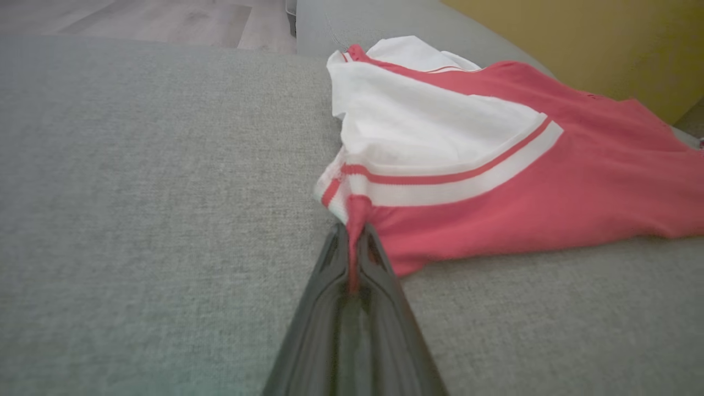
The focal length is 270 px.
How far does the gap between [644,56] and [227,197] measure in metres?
0.801

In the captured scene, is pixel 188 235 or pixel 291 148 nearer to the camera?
pixel 188 235

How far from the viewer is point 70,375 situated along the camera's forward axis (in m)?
0.064

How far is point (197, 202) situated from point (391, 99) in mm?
115

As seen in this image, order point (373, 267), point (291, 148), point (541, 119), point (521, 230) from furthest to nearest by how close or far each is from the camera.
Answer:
point (541, 119), point (291, 148), point (521, 230), point (373, 267)

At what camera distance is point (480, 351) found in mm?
89

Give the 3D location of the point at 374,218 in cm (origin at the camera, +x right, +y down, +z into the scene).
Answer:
(0.9, 0.3, 10.5)

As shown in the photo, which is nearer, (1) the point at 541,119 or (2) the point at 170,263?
(2) the point at 170,263

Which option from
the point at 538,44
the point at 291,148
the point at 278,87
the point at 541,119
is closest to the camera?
the point at 291,148

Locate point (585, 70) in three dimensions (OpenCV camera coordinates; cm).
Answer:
(53.1, -31.7, 58.3)

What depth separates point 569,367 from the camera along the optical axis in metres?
0.091

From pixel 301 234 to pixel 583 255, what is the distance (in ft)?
0.445

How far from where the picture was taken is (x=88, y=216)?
0.307 feet

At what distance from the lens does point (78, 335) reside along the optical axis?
70mm

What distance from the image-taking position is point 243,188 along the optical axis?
0.115m

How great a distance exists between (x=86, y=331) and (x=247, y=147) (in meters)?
0.093

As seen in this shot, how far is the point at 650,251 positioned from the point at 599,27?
702mm

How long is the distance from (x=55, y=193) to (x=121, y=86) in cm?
9.5

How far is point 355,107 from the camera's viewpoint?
15.4 cm

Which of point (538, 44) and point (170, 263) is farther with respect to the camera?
point (538, 44)

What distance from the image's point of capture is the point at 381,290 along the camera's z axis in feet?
0.241

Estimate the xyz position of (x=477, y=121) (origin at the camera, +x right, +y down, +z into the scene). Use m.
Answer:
(0.072, -0.050, 0.152)

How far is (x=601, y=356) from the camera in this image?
0.096m
